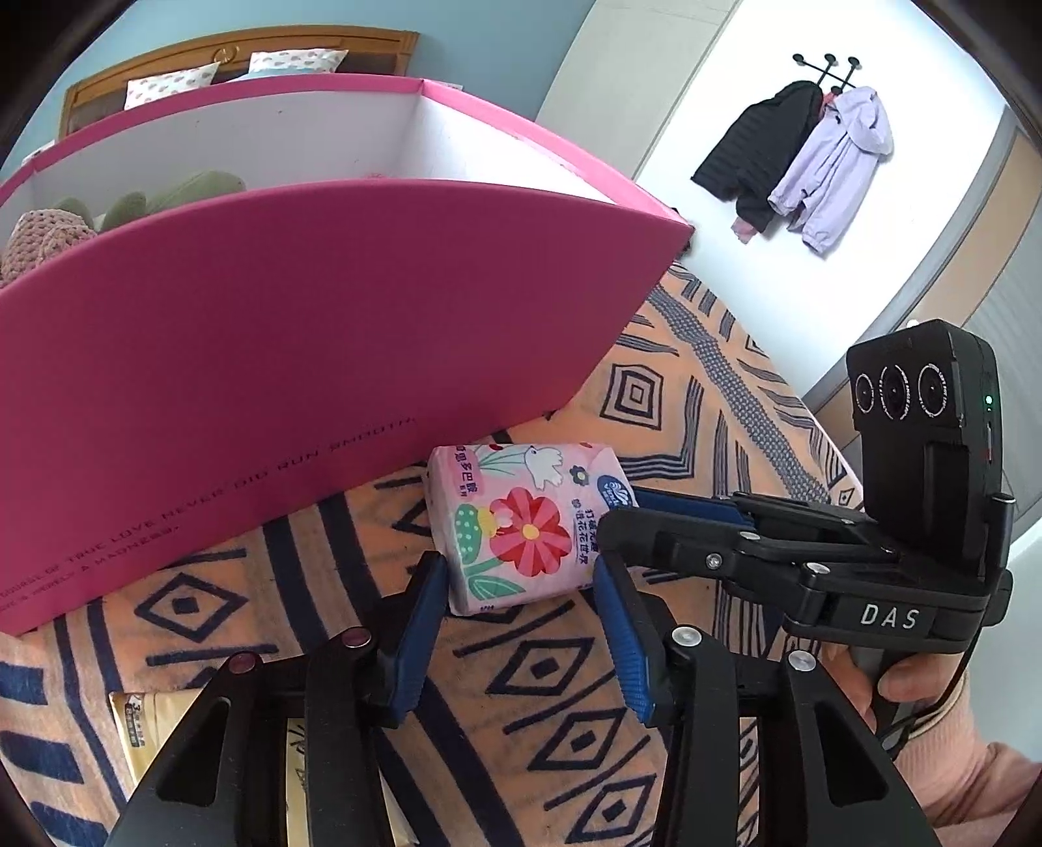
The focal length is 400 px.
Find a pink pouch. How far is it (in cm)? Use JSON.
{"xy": [515, 513], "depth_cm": 12.4}
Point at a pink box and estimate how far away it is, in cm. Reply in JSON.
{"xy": [215, 365], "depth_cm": 5.7}
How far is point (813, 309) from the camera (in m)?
1.04
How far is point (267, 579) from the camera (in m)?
0.10
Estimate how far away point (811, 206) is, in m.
0.83
